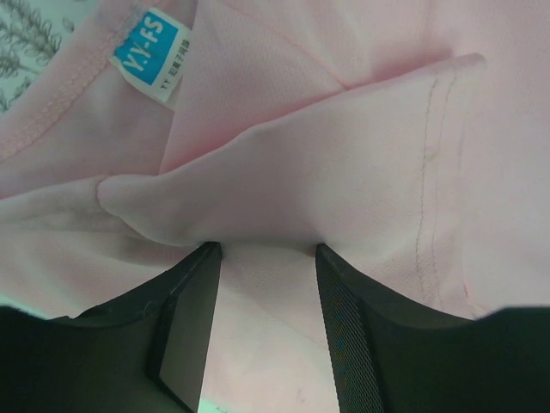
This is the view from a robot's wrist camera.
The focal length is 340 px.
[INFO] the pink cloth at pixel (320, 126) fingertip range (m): 0.058
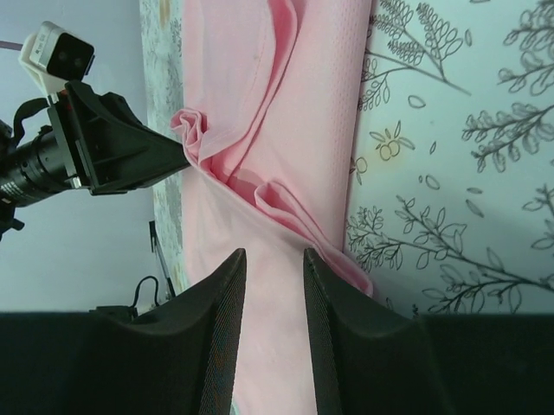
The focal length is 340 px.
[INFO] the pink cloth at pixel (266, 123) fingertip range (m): 0.066
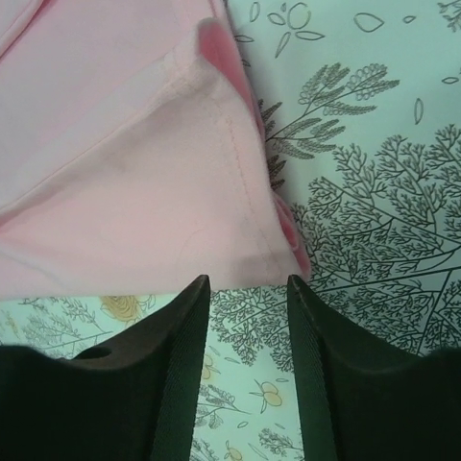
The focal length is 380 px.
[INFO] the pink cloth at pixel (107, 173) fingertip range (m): 0.102
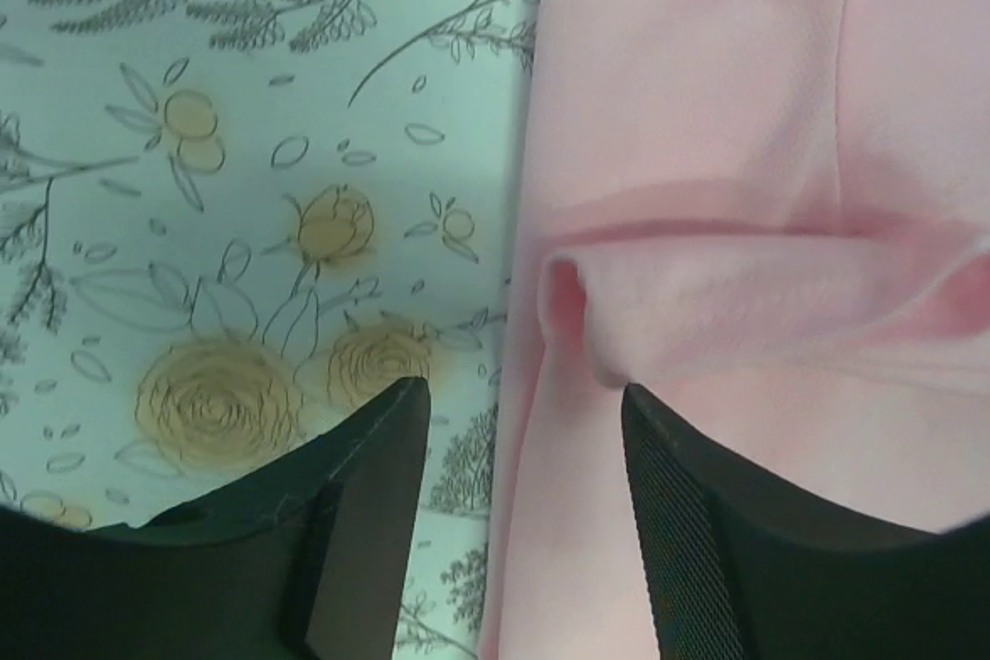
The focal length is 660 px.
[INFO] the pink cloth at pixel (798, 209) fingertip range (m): 0.095
